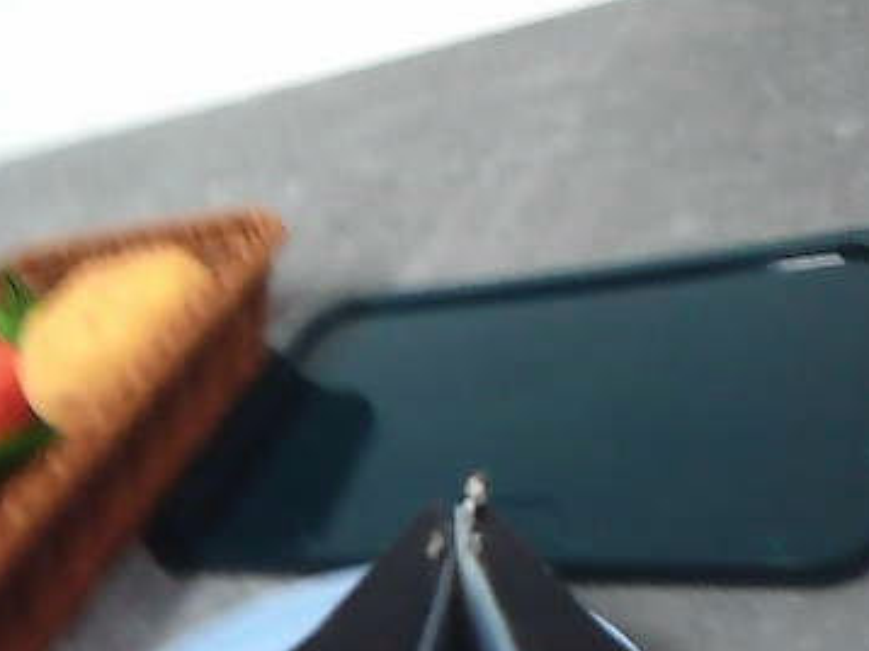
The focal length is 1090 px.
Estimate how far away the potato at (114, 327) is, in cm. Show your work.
Physical size: about 8.7 cm
Endpoints: (29, 402), (194, 258)
Apparent size = sqrt((194 - 29)^2 + (402 - 258)^2) = 219 px
Depth = focal length * physical size / apparent size = 1090 * 8.7 / 219 = 43.3 cm
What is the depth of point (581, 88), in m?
0.633
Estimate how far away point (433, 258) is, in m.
0.523
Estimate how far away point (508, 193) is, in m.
0.552
